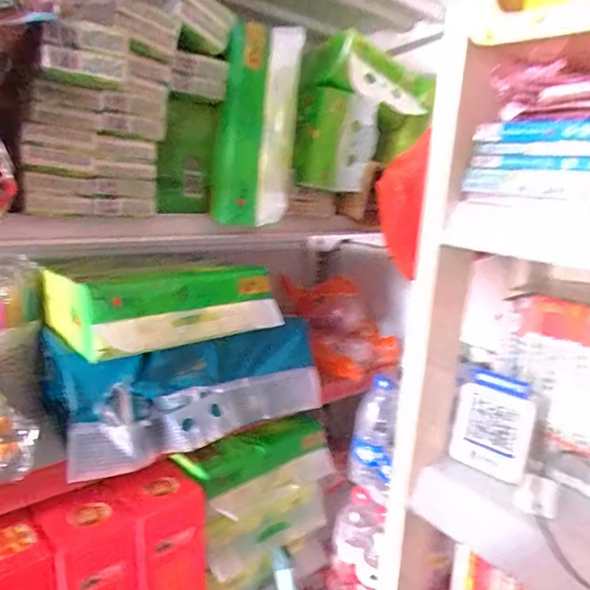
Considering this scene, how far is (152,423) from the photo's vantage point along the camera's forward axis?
660mm

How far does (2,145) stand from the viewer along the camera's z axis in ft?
1.455

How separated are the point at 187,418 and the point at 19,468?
20.8 cm

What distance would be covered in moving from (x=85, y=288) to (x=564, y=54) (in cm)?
61.7

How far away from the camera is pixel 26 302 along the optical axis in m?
0.766

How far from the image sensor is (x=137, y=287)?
0.616m

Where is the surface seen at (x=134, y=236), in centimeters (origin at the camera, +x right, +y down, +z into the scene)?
(-21.3, -7.7, 65.1)

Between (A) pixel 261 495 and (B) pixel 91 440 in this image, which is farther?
(A) pixel 261 495

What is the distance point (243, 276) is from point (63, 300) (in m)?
0.281

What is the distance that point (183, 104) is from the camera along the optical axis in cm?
68.1

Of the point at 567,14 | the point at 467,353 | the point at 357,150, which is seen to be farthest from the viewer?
the point at 467,353

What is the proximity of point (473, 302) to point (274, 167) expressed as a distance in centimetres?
47.6

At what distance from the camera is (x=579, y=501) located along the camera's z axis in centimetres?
61.0

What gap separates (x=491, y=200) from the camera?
0.546 meters

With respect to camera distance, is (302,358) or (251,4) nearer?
(251,4)

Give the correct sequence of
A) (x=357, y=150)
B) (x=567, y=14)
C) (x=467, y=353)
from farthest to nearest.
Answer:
(x=467, y=353), (x=357, y=150), (x=567, y=14)

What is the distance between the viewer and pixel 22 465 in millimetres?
580

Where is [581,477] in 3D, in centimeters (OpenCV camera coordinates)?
(36.0, 22.9, 61.9)

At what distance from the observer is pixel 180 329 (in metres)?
0.652

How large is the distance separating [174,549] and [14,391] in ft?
1.118

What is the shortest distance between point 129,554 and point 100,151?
0.513m

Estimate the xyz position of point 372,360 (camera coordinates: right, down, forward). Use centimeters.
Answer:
(16.0, 13.6, 102.1)

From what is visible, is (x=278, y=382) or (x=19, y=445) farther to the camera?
(x=278, y=382)
